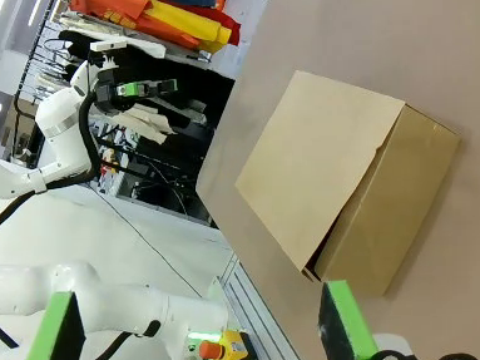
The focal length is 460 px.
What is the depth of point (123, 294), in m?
0.926
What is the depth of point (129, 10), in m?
1.861
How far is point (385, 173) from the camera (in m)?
0.381
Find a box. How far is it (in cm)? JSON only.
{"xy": [346, 167], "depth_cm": 41.3}
